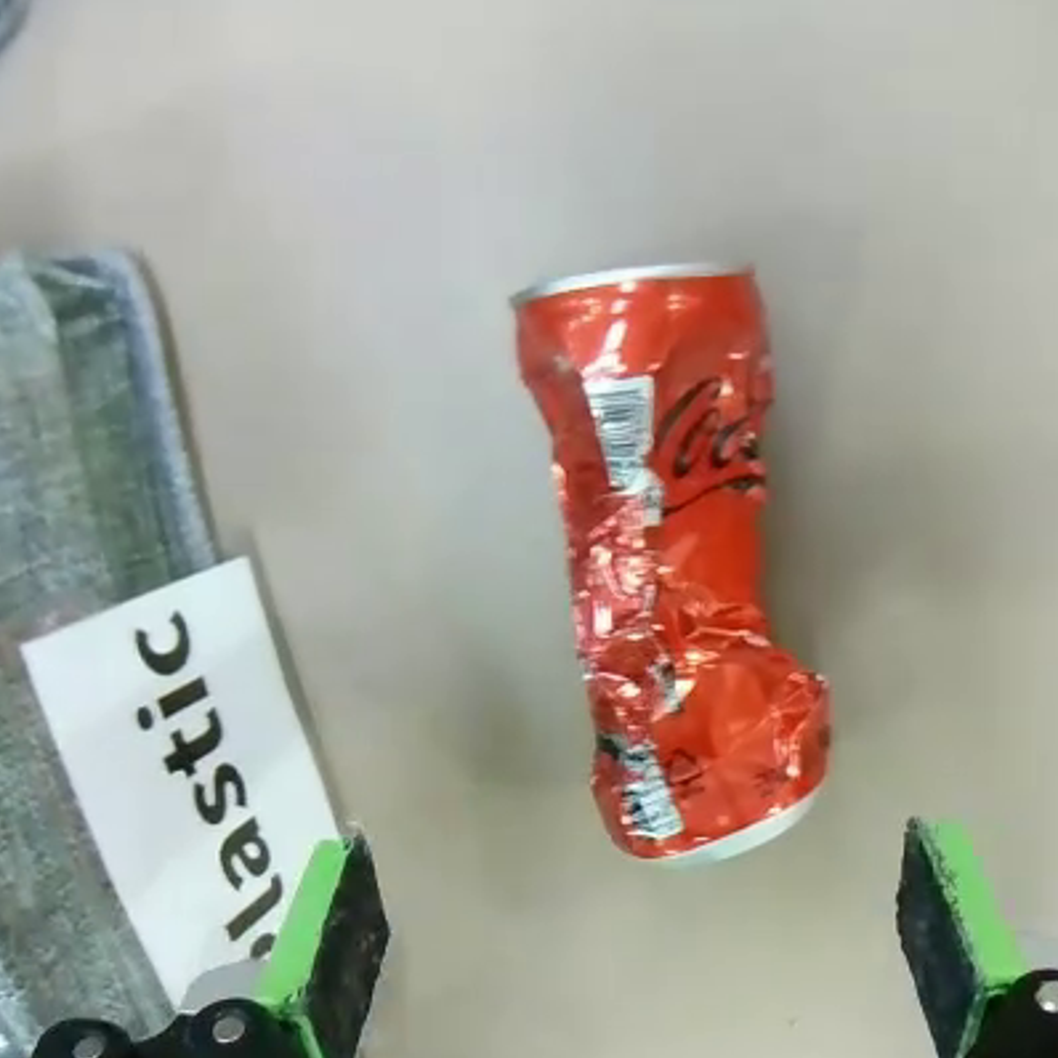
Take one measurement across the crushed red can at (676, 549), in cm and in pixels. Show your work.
Actual size ≈ 11.8 cm
Edges: (630, 270), (728, 855)
Size in the image = √((728 − 630)² + (855 − 270)²) = 593 px
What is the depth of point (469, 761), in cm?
24.2
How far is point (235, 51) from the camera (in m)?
0.203
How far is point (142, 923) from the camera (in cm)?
17.7
